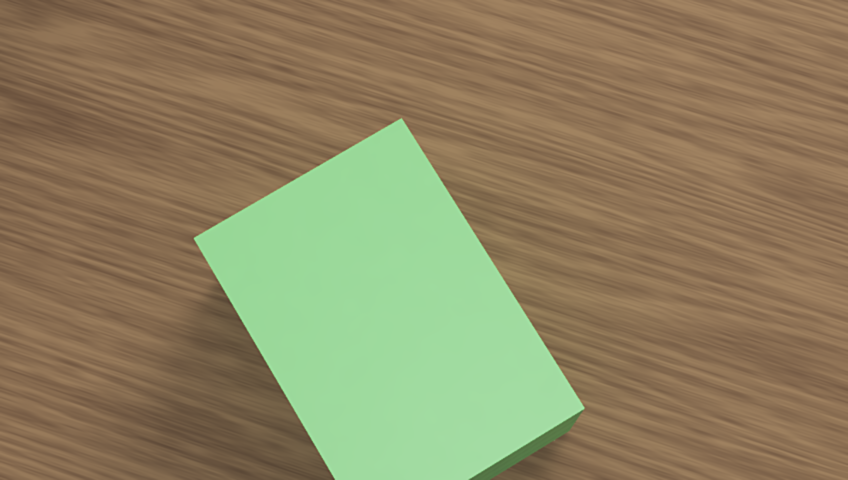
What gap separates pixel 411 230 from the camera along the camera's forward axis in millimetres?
335

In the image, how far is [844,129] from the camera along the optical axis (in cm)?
38.1

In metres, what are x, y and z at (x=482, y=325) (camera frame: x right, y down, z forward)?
(0.012, 0.018, 0.330)

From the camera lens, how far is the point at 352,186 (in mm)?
338

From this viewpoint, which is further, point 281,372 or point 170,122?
point 170,122

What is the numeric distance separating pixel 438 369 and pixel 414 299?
0.62 inches

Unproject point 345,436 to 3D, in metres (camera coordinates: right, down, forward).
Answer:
(-0.016, 0.040, 0.325)

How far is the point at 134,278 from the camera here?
373mm

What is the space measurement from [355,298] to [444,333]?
0.020 metres

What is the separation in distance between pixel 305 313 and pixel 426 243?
1.16 inches

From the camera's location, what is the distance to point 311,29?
38.8cm

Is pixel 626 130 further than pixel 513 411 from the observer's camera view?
Yes

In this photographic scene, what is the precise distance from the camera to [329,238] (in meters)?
0.335

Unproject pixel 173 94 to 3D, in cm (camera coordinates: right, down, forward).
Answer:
(-6.1, -3.5, 38.4)

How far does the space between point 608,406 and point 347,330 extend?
2.80 inches

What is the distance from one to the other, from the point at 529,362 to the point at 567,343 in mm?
42

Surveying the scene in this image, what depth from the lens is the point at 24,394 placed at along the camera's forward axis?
36.7 centimetres

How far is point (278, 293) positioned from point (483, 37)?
0.093 meters

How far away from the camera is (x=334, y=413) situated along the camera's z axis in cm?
32.6

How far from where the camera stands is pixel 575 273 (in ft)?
1.223

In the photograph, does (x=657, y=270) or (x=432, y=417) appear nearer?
(x=432, y=417)
